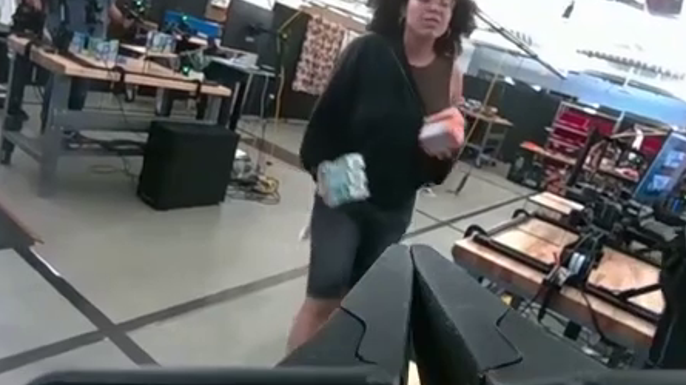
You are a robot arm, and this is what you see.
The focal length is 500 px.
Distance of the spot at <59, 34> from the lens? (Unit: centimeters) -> 337.1 cm.
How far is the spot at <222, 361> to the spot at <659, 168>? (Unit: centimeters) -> 247.9 cm.
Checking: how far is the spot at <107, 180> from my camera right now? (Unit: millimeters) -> 3779 mm.
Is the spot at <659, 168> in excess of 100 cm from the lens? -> Yes.
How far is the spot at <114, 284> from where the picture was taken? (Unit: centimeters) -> 250.9 cm.
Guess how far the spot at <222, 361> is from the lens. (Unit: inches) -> 85.1 in.
